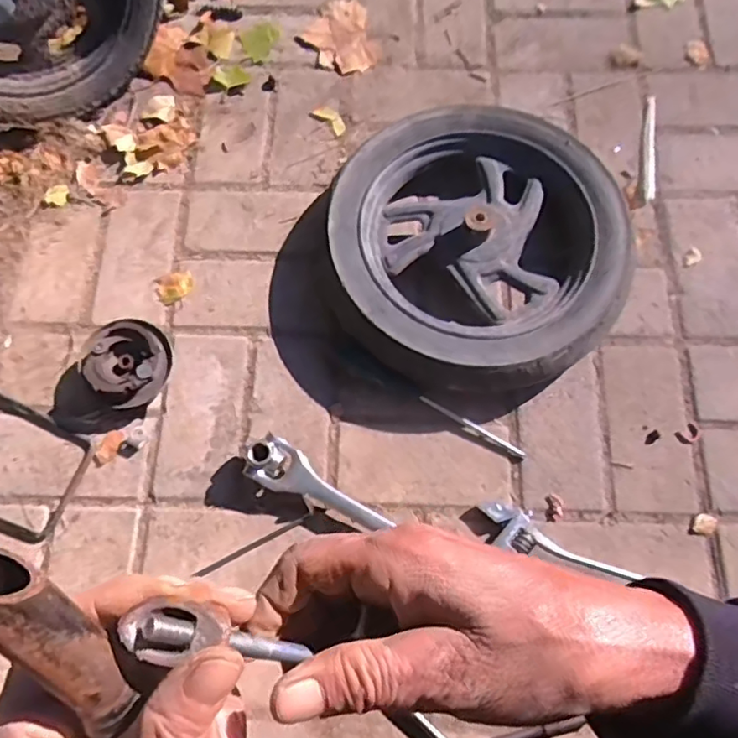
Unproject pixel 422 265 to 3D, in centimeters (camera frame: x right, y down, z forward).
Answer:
(6.4, -12.5, 71.6)

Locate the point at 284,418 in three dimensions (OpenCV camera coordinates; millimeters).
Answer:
(-96, 57, 674)

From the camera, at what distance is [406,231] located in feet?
2.464

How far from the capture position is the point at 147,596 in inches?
7.77

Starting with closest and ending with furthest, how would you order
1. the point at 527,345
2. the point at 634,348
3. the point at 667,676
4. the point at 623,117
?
the point at 667,676
the point at 527,345
the point at 634,348
the point at 623,117

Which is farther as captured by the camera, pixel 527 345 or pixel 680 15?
pixel 680 15

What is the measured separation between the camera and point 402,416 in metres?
0.677

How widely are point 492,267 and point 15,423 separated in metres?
0.572

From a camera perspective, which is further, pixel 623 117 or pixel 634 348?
pixel 623 117

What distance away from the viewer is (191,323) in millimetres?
710

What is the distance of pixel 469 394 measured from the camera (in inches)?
25.70

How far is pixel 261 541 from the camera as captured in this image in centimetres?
63.5

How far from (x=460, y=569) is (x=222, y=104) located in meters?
0.786

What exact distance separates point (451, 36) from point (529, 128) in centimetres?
24.6

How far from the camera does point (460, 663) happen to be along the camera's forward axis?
20.0cm

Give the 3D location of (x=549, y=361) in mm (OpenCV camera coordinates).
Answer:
(194, -9, 635)

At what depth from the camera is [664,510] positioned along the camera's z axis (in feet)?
2.097

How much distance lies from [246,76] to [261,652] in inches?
31.78

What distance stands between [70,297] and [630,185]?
0.711 m

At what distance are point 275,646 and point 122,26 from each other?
0.816m

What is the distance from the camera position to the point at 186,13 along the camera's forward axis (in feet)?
2.822

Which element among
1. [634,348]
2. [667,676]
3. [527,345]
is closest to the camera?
[667,676]
